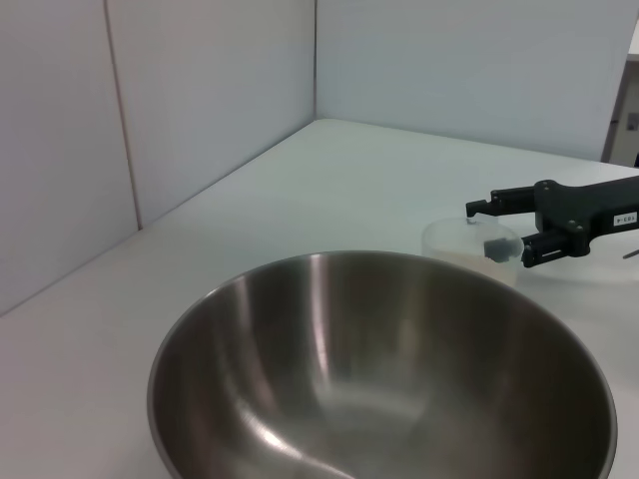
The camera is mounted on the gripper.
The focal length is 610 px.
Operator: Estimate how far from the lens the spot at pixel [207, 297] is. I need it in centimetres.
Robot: 35.3 centimetres
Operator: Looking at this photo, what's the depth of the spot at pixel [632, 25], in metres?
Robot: 0.685 metres
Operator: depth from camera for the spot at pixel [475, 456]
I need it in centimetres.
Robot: 36.0 centimetres
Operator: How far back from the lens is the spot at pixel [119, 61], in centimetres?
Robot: 52.2 centimetres
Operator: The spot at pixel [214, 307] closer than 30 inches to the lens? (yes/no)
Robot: yes
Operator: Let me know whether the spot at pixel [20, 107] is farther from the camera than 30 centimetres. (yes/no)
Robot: yes
